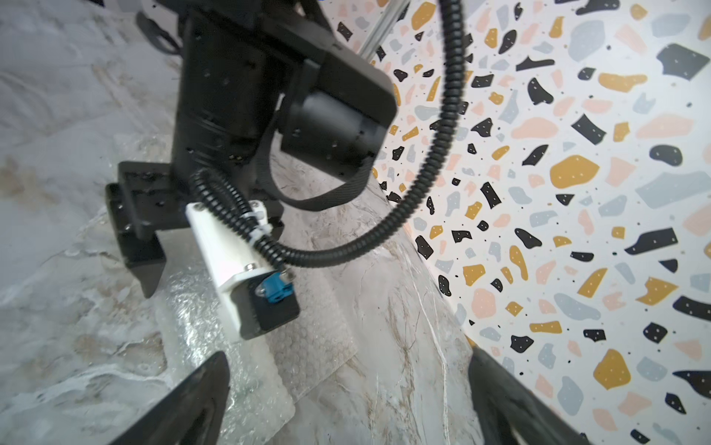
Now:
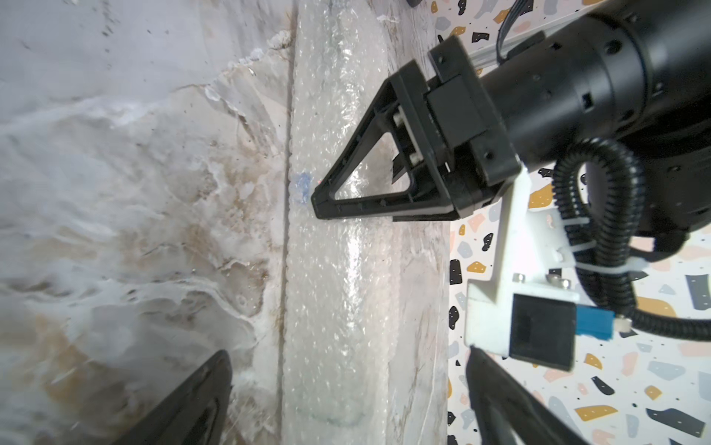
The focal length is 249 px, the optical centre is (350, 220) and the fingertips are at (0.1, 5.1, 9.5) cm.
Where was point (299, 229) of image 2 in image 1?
[175, 300]
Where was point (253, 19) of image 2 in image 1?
[93, 192]
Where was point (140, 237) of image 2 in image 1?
[37, 360]
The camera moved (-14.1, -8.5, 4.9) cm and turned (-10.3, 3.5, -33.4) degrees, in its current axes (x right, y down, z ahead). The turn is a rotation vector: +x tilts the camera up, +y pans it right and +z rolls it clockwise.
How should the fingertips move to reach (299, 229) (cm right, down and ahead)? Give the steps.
Same point in image 1: (175, 300)
Lens distortion: small
Without the rotation = (175, 300) rotated by (10.3, -3.5, 33.4) degrees = (149, 141)
Parallax in x = 149 − 299 = -150 px
Pixels from centre = 149 − 350 = -201 px
Depth = (focal length × move right − pixels from centre × move ahead) ÷ parallax = (249 × (-14.1) − (-201) × 4.9) ÷ (-150) = (-3510.9 − (-984.9)) ÷ (-150) = -2526 ÷ (-150) = 16.8 cm
Right of the camera = (x − centre x) × depth ÷ focal length = (299 − 350) × 16.8 ÷ 249 = -3.4 cm
Down from the camera = (y − centre y) × depth ÷ focal length = (229 − 220) × 16.8 ÷ 249 = 0.6 cm
From the fingertips = (right, down, depth) − fingertips = (-3.4, 0.6, 16.8) − (0.1, 5.1, 9.5) = (-3.5, -4.5, 7.3) cm
If I closed now, would that point be between the fingertips? no
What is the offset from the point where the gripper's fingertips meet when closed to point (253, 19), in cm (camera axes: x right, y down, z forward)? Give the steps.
Same point in image 1: (93, 192)
Lens distortion: small
Without the rotation = (93, 192) rotated by (10.3, -3.5, 33.4) degrees = (115, -24)
Parallax in x = 115 − 253 = -138 px
Pixels from centre = 115 − 350 = -235 px
Depth = (focal length × move right − pixels from centre × move ahead) ÷ parallax = (249 × (-14.1) − (-235) × 4.9) ÷ (-138) = (-3510.9 − (-1151.5)) ÷ (-138) = -2359.4 ÷ (-138) = 17.1 cm
Right of the camera ≈ -6.6 cm
Down from the camera ≈ -12.9 cm
From the fingertips = (right, down, depth) − fingertips = (-6.6, -12.9, 17.1) − (0.1, 5.1, 9.5) = (-6.7, -18.0, 7.6) cm
If I closed now, would that point be between the fingertips? no
